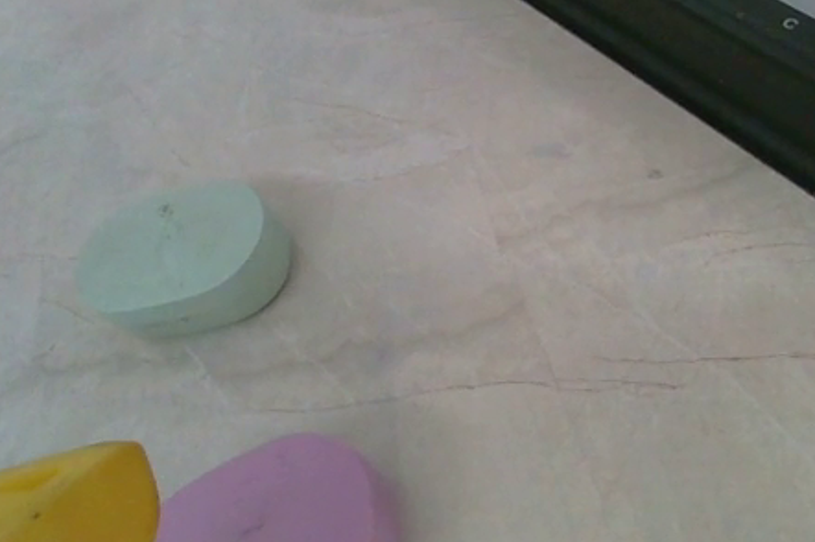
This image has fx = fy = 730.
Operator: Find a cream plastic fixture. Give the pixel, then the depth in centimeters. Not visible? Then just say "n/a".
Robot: n/a
Operator: Find the mint green case. Give the pixel, then the depth in centimeters. Not visible? Then just say "n/a".
Robot: (183, 259), 20.1 cm
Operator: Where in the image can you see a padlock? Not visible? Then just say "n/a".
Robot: n/a
Operator: How far is it from the fingertips to the lilac-pink case (centimeters)? Digits only. Not visible? Then just say "n/a".
Robot: 8.6
